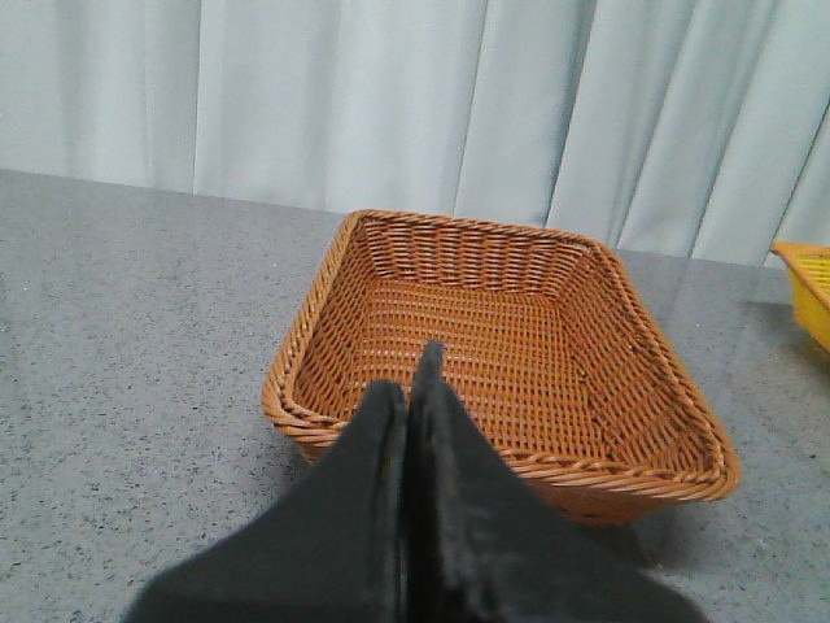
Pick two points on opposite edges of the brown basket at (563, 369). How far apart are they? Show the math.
Physical span ≈ 24.4 cm
Opposite edges: (300, 313), (709, 409)
Apparent span = √((709 - 300)² + (409 - 313)²) = 420 px
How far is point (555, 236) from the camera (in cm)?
59.3
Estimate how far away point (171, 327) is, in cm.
48.7
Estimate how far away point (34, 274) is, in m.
0.536
